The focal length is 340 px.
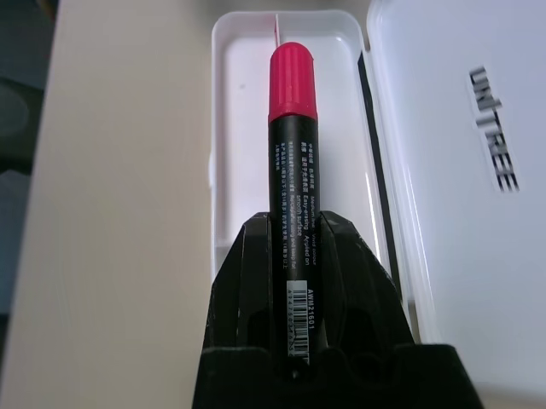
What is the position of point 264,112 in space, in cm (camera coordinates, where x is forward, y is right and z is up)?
(18.9, -0.1, 5.1)

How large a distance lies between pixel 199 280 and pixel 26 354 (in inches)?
3.32

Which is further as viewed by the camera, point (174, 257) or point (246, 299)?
point (174, 257)

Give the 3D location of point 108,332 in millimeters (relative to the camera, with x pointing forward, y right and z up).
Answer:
(155, -74, -60)

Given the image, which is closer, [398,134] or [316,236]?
[316,236]

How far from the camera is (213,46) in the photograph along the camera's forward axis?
0.643 ft

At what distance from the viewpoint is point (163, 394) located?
0.15 metres

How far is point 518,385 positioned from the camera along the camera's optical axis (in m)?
0.11

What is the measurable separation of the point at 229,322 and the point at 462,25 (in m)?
0.15

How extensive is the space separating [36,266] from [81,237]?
25mm

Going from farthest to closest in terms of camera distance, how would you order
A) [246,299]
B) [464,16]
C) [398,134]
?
1. [398,134]
2. [464,16]
3. [246,299]

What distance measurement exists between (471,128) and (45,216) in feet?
0.67

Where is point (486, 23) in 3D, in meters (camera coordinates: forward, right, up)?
(0.135, 0.089, 0.073)

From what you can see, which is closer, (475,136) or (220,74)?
(475,136)

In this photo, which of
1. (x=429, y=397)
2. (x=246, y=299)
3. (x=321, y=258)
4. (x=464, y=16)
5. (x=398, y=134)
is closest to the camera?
(x=429, y=397)

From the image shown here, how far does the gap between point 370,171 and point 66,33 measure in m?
0.20

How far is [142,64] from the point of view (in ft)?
0.65

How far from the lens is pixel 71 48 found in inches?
7.89

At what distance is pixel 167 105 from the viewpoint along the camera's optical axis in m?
0.19

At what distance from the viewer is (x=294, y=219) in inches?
4.55

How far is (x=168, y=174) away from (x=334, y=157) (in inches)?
3.50

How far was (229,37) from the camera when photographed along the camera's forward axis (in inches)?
7.99

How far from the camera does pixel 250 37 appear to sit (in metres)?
0.20
